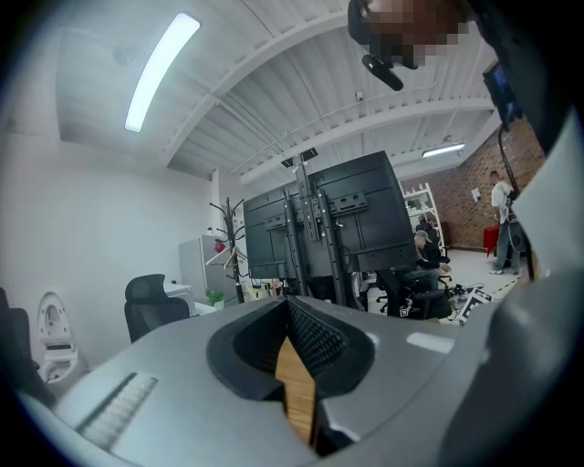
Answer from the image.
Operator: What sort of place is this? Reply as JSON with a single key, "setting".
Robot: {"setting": "indoor office or workshop"}
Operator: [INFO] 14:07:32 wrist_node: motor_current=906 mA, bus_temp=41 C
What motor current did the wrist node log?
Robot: The wrist node logged a motor current of 906 mA.
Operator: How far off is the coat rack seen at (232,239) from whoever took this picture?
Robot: Roughly 1.1 meters from the viewpoint.
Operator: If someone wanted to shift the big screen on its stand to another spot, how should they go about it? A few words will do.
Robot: Push slowly, holding the stand
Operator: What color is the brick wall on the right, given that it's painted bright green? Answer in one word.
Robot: Brown
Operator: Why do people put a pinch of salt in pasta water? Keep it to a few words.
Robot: To season the pasta
